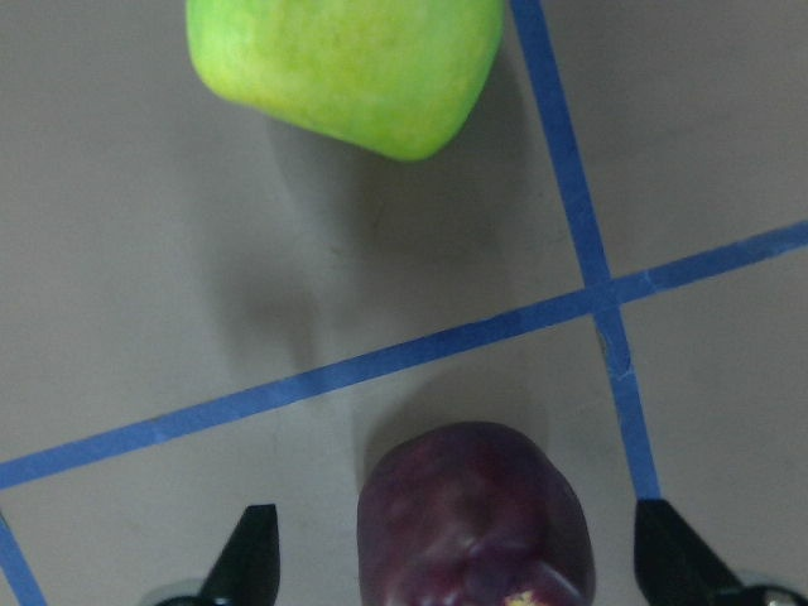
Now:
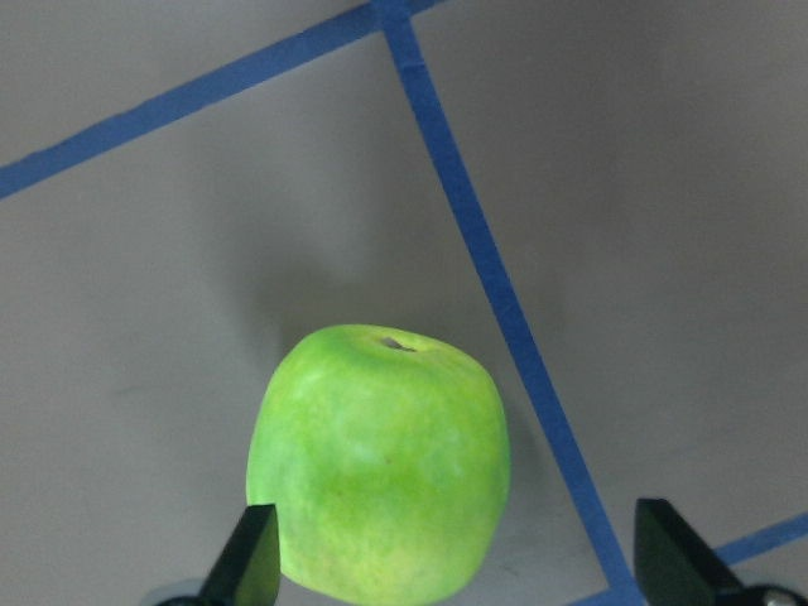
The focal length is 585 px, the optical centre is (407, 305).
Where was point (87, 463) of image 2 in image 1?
[13, 67]
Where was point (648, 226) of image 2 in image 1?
out of view
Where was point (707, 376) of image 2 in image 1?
[734, 44]
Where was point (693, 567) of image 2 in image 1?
on the gripper
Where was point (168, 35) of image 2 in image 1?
out of view
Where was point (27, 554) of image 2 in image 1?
out of view
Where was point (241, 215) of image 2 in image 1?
out of view
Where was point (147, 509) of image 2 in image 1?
[81, 134]
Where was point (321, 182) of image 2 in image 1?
out of view
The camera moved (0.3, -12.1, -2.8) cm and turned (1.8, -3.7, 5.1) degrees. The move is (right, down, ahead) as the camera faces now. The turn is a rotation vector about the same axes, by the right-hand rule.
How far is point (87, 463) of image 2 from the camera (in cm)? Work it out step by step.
Match in image 1: (13, 67)
Lens distortion: small
Corrected for the turn = (13, 67) rotated by (-1.8, 3.7, -5.1) degrees = (52, 130)
Shift in y = 130 - 463 = -333 px
Pixels from centre = 130 - 305 = -175 px
Depth = (focal length * move down - pixels from centre * move ahead) / shift = (585 * (-12.1) - (-175) * (-2.8)) / (-333) = (-7078.5 - 490) / (-333) = -7568.5 / (-333) = 22.7 cm
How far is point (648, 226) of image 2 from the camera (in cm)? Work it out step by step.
Match in image 1: out of view, so can't triangulate
Estimated depth ~ 21.3 cm
